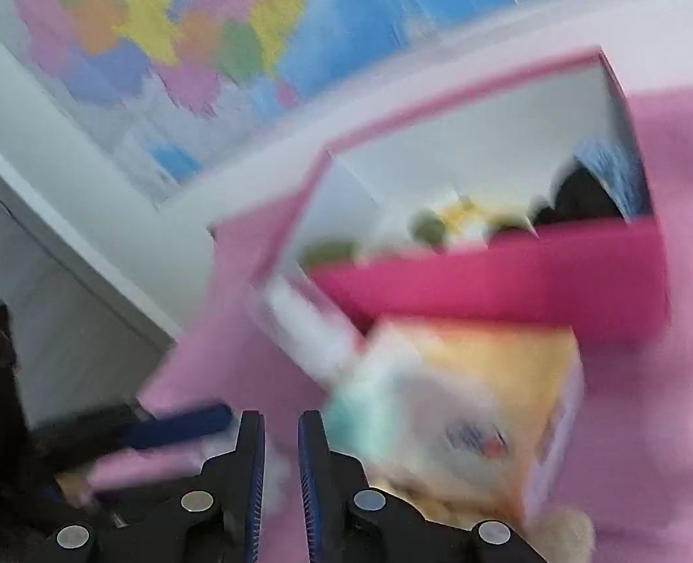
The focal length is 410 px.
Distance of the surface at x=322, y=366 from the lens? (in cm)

~24.7cm

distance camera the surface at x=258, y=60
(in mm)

~394mm

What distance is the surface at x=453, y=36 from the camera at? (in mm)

~292mm

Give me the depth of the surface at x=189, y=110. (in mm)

~510mm

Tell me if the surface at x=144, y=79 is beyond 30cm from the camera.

Yes

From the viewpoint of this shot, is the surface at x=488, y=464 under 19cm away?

Yes

